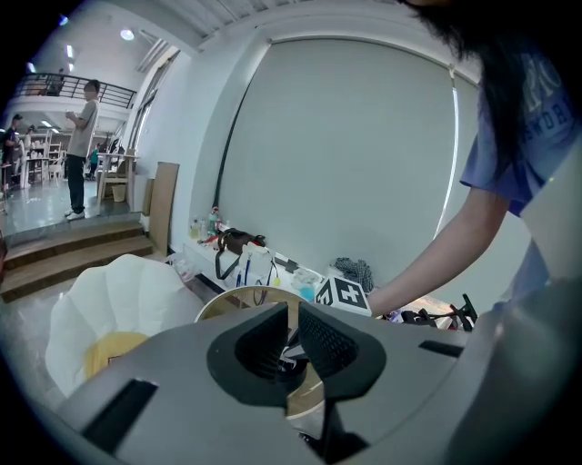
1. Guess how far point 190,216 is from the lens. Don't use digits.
one hundred centimetres
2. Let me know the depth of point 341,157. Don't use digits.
seventy-seven centimetres
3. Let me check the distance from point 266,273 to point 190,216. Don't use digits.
eighty-two centimetres
